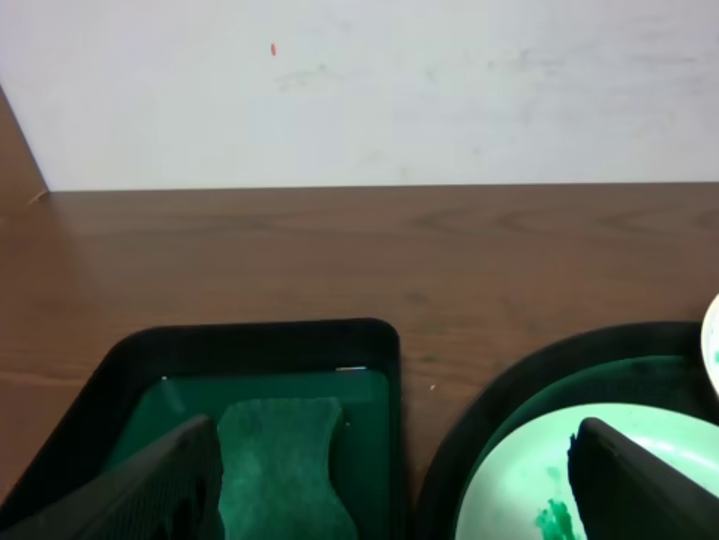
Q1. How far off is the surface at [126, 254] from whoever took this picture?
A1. 533 mm

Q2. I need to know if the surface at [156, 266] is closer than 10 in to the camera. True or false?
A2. false

